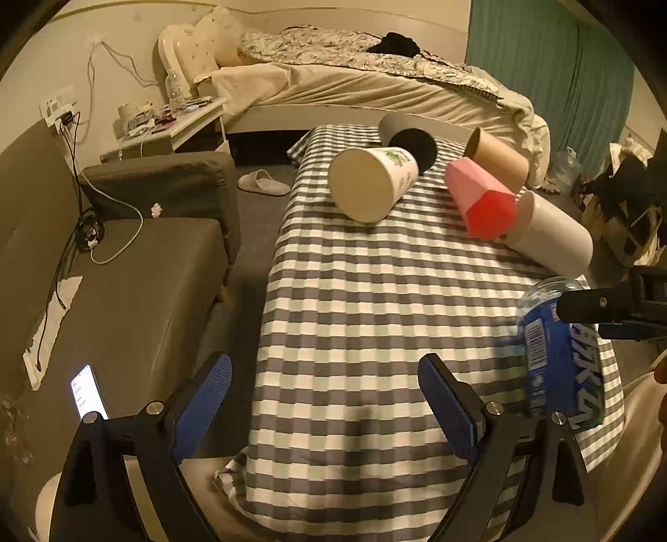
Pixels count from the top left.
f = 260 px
Input: What depth does the camera see the spot at (x=409, y=262) at? Report lengths in cm.
Output: 21.2
Input: please estimate depth for the spot at (x=147, y=392)
Report lengths in cm.
Output: 32.6
Input: Could you estimate how far the spot at (x=413, y=331) is from the camera? Report lengths in cm.
Output: 17.2
Input: So how far away from us is the spot at (x=392, y=256) in this picture? Report lengths in cm.
Output: 21.4
Input: Distance from the spot at (x=354, y=188) to the spot at (x=196, y=422)? Report lengths in cm.
Output: 21.2
Input: Tell me how far into the scene the spot at (x=271, y=433) sits, measured from the camera. Report lengths in cm.
Output: 12.9
